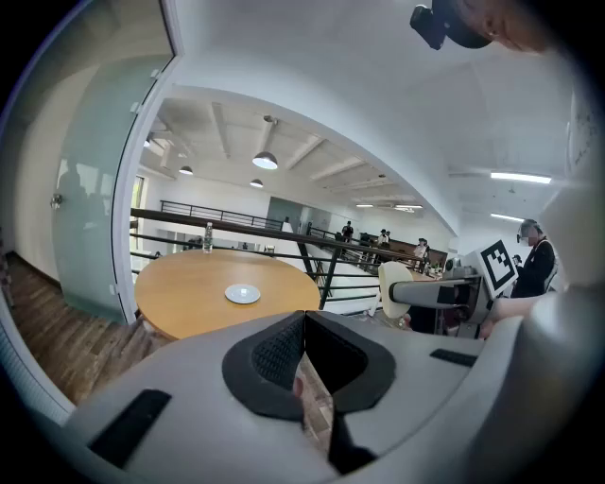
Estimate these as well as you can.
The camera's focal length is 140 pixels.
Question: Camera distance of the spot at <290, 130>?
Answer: 362 centimetres

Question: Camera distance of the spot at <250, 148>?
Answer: 475 centimetres

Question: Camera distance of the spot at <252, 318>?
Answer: 46 centimetres

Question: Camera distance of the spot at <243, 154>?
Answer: 524 centimetres

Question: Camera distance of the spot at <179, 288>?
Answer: 47 centimetres

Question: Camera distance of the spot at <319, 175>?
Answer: 619 centimetres

